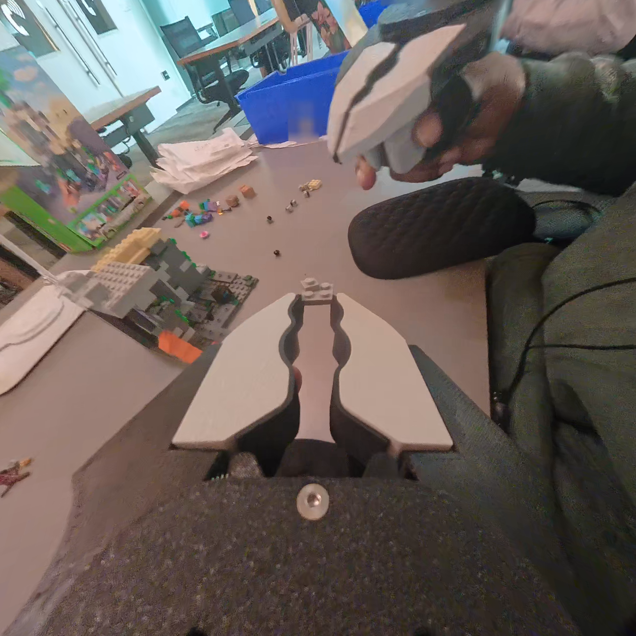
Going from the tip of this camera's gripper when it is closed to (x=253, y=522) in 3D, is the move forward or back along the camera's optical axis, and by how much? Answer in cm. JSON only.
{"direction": "back", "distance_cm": 9.7}

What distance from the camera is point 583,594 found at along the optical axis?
11.4 cm

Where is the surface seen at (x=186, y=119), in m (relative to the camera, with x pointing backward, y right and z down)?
(-4.454, -2.198, -3.315)

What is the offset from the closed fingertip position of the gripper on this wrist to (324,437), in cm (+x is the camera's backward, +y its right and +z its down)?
(-6.0, 0.6, 10.1)

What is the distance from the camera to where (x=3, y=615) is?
0.189 m

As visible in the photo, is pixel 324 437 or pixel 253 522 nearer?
pixel 253 522

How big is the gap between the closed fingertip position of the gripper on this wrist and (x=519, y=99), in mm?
221

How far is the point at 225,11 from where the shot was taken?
4741 mm

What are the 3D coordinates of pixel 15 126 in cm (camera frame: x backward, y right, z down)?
(-42.3, -48.0, -30.4)

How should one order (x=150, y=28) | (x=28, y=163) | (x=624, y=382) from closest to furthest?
1. (x=624, y=382)
2. (x=28, y=163)
3. (x=150, y=28)

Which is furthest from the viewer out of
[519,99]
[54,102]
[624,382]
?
[54,102]

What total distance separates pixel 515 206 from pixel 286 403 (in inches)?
12.56

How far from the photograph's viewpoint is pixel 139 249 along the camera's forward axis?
0.282 m

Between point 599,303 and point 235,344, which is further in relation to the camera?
point 599,303

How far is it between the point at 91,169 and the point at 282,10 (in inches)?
28.00

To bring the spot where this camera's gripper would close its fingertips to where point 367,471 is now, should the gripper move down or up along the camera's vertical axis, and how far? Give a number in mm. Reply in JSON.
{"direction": "down", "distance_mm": 42}

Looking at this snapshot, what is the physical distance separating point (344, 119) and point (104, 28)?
646.4cm

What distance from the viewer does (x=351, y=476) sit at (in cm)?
16.7

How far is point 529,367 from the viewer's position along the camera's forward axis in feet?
0.558

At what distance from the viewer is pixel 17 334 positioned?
394 millimetres

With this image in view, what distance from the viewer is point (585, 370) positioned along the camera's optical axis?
13.4 centimetres

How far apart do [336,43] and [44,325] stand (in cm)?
106.7

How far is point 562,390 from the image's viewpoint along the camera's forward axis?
0.475ft

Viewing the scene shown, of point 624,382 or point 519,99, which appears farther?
point 519,99

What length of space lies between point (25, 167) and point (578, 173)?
741 millimetres

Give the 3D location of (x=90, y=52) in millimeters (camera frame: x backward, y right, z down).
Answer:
(-3831, -3260, -3812)

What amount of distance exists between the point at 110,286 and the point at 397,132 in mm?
248
